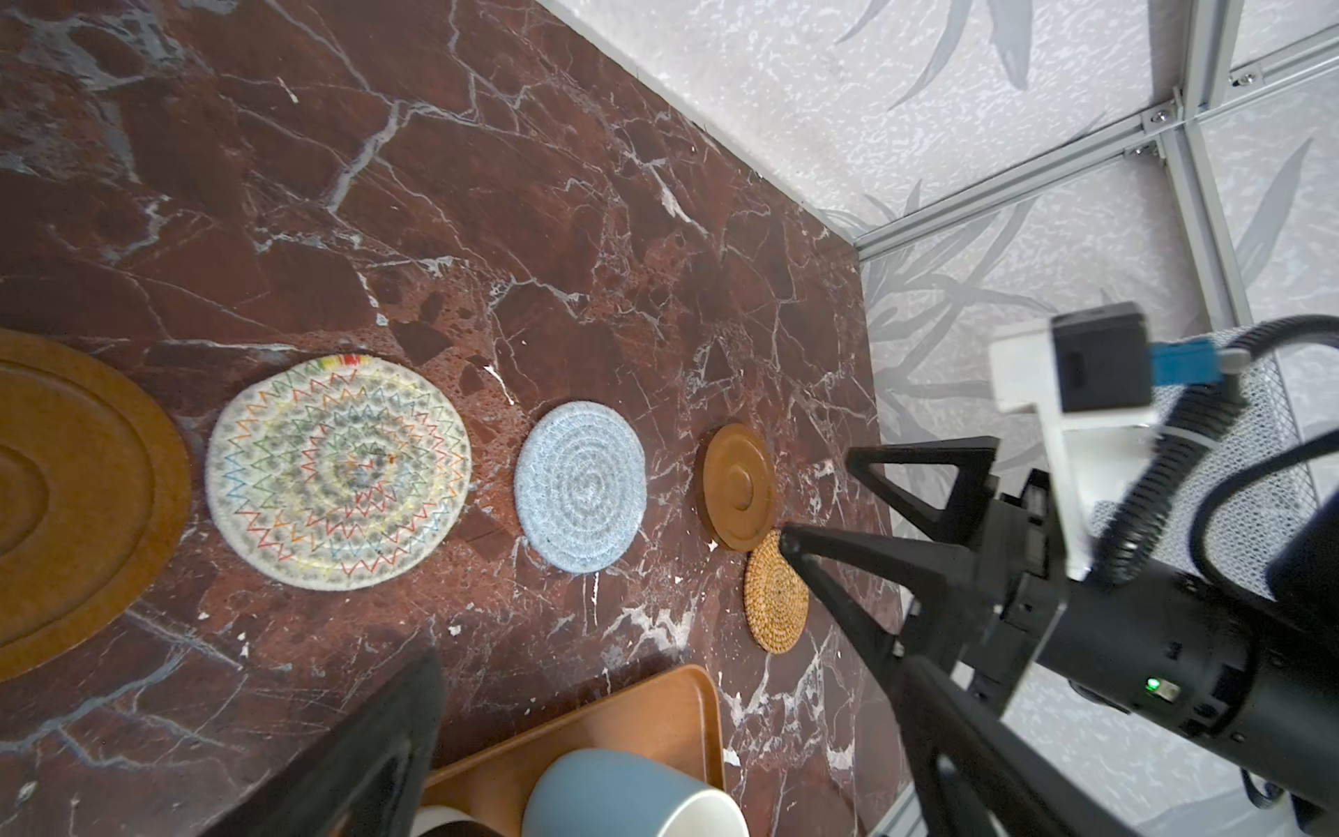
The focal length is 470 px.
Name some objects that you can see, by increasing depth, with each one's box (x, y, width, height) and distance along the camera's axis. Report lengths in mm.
- multicolored woven coaster: [205, 355, 266, 235]; 220 mm
- white cup: [522, 749, 226, 88]; 234 mm
- light blue round coaster: [514, 401, 132, 172]; 314 mm
- brown tray: [421, 665, 304, 172]; 342 mm
- large brown round plate: [702, 423, 74, 128]; 435 mm

